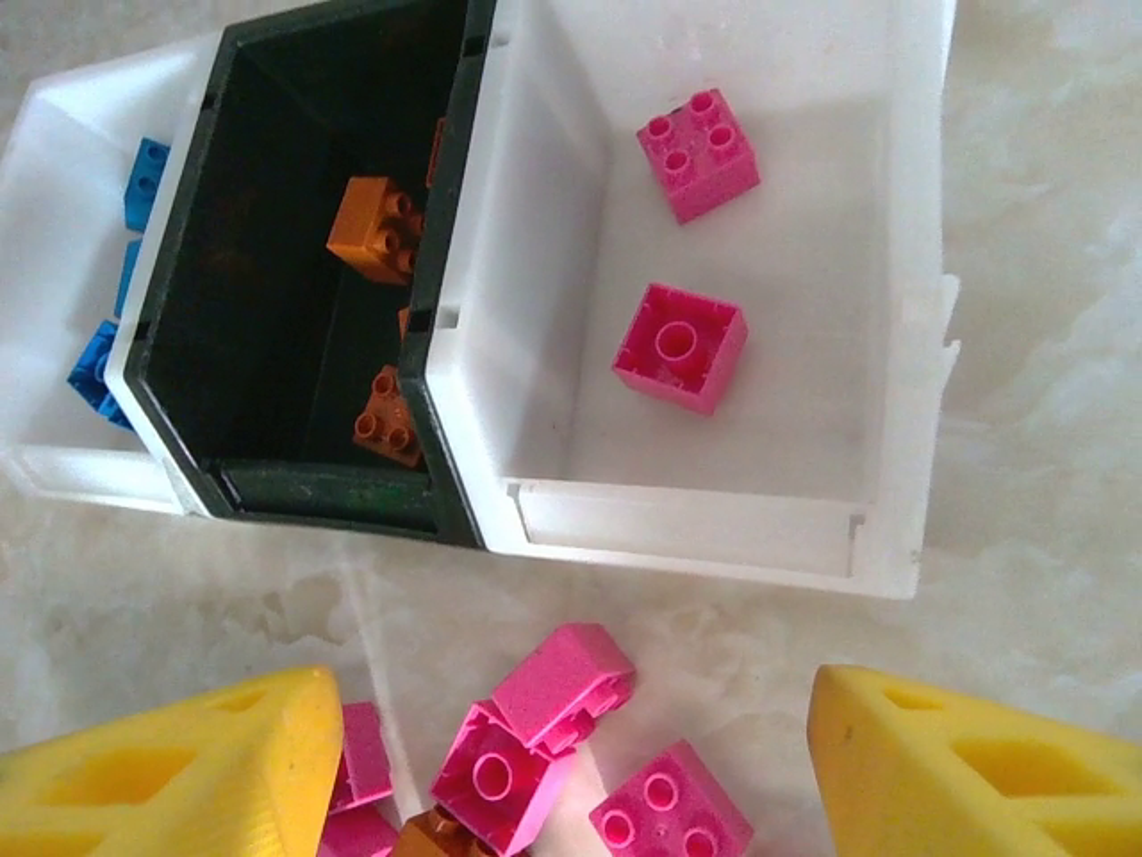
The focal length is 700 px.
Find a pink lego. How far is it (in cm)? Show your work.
Pixel: (700, 152)
Edges: (677, 109), (723, 202)
Size in the image = √((723 − 677)² + (202 − 109)²) = 104 px
Actual size ≈ 3.6 cm
Depth = focal length × actual size / size in the image = 700 × 3.6 / 104 = 24.2 cm
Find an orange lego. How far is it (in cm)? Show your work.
Pixel: (375, 236)
Edges: (363, 276), (393, 185)
Size in the image = √((393 − 363)² + (276 − 185)²) = 96 px
Actual size ≈ 3.9 cm
Depth = focal length × actual size / size in the image = 700 × 3.9 / 96 = 28.4 cm
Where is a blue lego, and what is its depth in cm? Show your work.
Pixel: (140, 191)
Edges: (130, 227), (156, 142)
Size in the image = √((156 − 130)² + (227 − 142)²) = 89 px
Actual size ≈ 4.2 cm
Depth = focal length × actual size / size in the image = 700 × 4.2 / 89 = 33.0 cm
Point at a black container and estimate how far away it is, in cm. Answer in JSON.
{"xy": [263, 340], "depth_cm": 27.2}
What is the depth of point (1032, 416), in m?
0.199
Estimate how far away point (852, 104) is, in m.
0.239
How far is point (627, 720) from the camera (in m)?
0.219
